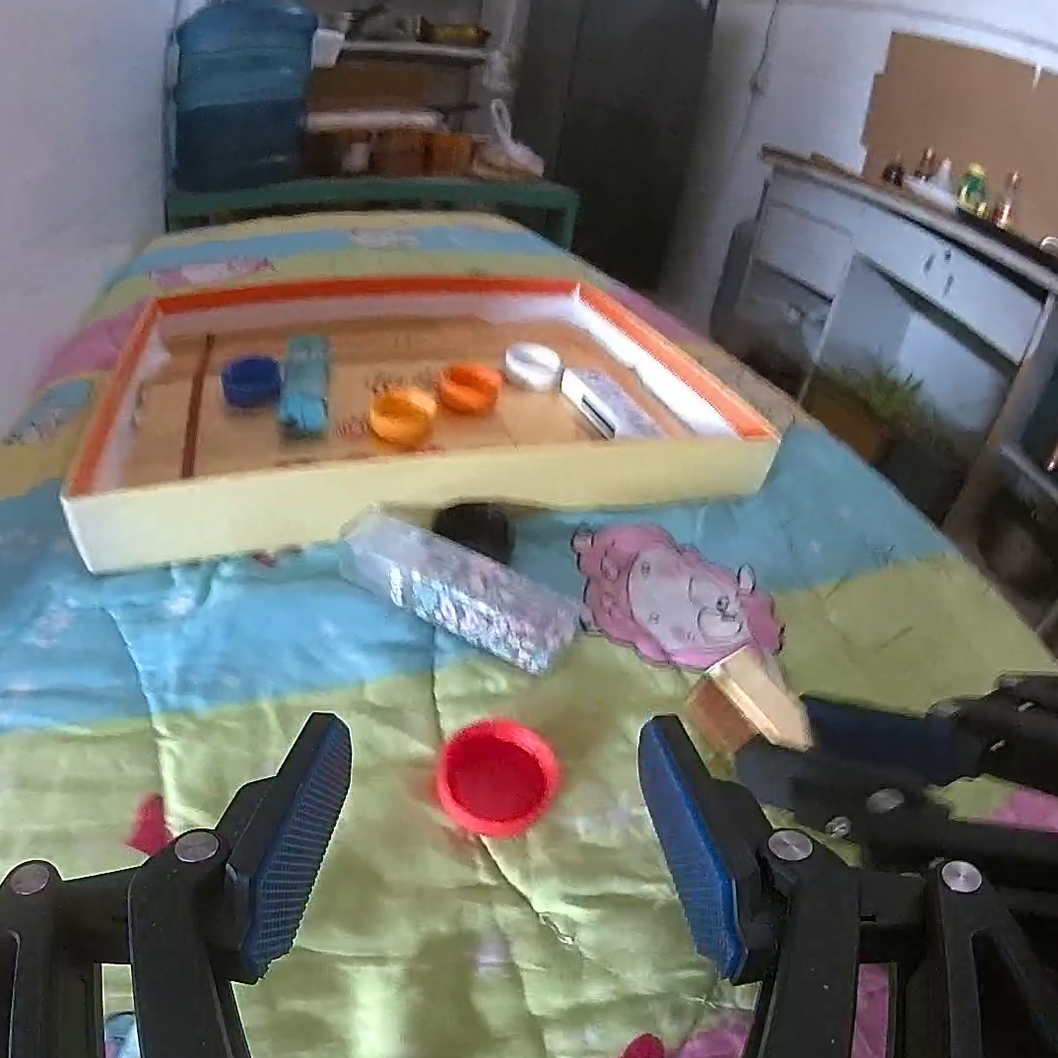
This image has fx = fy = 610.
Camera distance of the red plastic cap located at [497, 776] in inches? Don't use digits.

six inches

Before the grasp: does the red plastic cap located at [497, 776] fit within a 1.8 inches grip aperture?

yes

